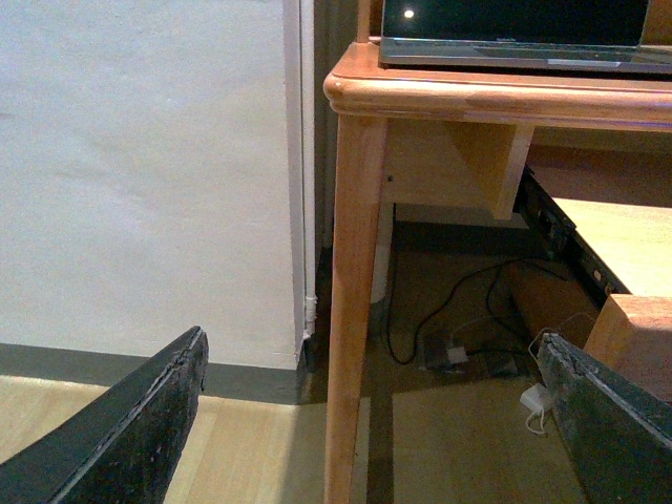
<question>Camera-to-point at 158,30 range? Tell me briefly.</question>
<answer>Around 56.8 centimetres.</answer>
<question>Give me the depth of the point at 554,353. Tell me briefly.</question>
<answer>9.5 centimetres or so.</answer>
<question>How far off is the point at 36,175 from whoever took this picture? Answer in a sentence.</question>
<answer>It's about 69.7 centimetres away.</answer>
